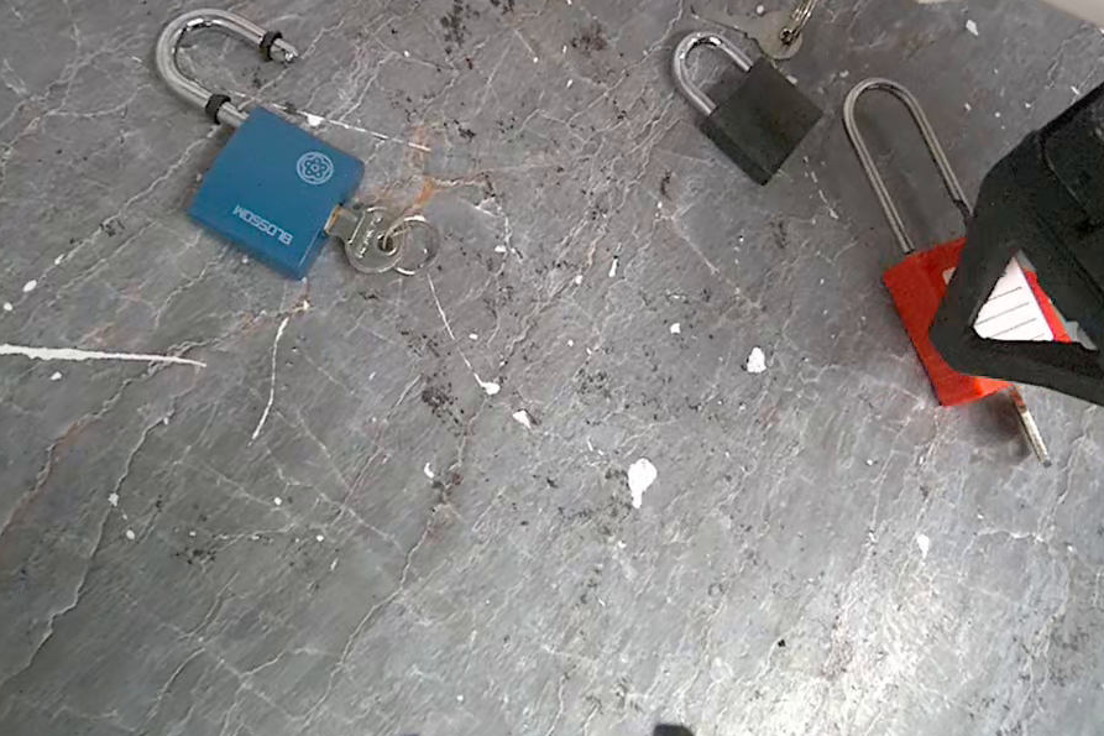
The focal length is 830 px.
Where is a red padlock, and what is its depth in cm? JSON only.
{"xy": [1016, 317], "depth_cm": 24.3}
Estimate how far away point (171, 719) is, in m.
0.207
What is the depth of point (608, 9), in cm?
28.4
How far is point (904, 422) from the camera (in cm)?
26.3
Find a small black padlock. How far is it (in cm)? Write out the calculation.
Location: (760, 116)
Endpoints: (679, 41), (793, 151)
Apparent span = sqrt((793 - 679)^2 + (151 - 41)^2) = 158 px
True span ≈ 5.3 cm
Distance = focal length * true span / apparent span = 830 * 5.3 / 158 = 27.8 cm
